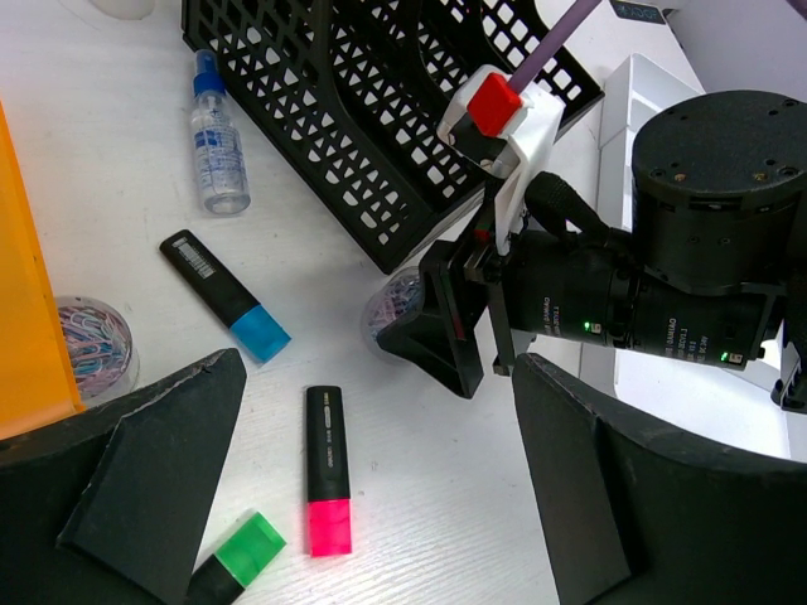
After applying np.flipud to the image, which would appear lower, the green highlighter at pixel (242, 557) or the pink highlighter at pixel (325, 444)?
the pink highlighter

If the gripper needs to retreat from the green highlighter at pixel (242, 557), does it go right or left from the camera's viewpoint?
right

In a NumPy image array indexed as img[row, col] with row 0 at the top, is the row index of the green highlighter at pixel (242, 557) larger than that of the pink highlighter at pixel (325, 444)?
yes

